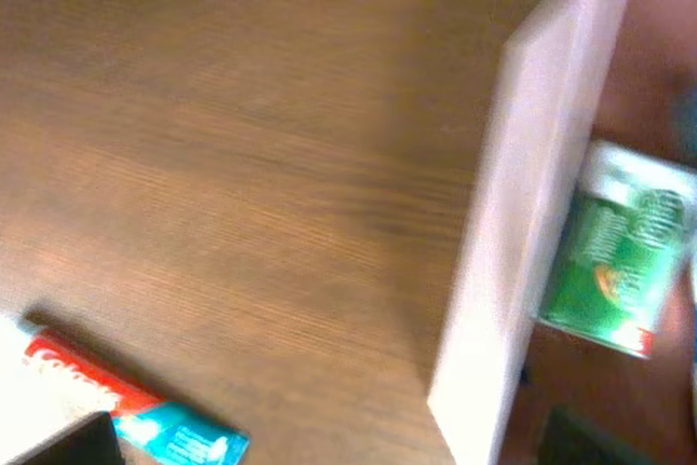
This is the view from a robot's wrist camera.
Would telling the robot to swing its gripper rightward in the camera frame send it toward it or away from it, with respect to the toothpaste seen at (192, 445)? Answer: away from it
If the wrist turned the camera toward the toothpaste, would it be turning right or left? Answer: left
